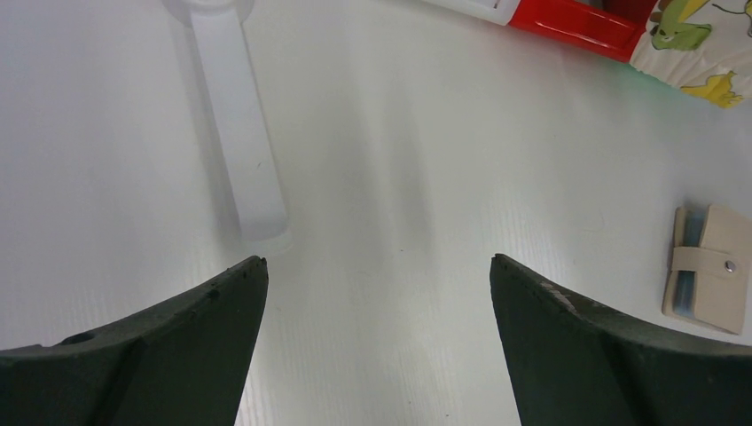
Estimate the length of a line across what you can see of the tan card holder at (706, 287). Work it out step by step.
Real size ~ 10.6 cm
Opposite edges: (701, 325), (718, 206)
Size in the image = sqrt((718 - 701)**2 + (325 - 206)**2) = 120 px
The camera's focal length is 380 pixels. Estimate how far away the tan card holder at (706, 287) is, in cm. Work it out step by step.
Depth = focal length * real size / size in the image = 380 * 10.6 / 120 = 33.6 cm
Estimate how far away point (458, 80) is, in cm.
30.7
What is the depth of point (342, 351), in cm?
26.5
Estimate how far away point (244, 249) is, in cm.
25.4
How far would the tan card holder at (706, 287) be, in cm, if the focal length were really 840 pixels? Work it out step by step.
Depth = focal length * real size / size in the image = 840 * 10.6 / 120 = 74.2 cm
